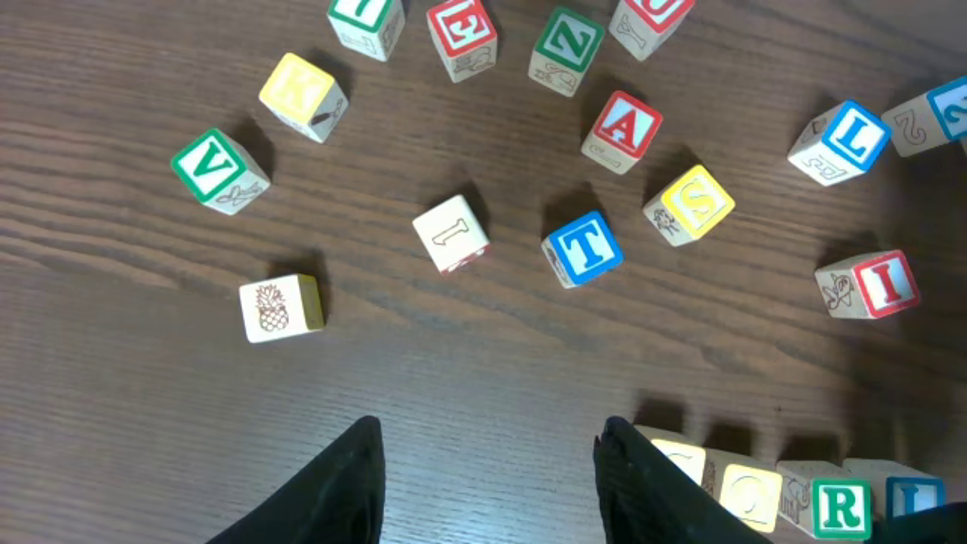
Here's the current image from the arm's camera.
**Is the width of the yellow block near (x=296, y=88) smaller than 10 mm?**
No.

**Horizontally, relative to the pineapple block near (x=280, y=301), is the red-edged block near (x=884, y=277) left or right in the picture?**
right

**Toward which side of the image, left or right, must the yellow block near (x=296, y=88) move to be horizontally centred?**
right

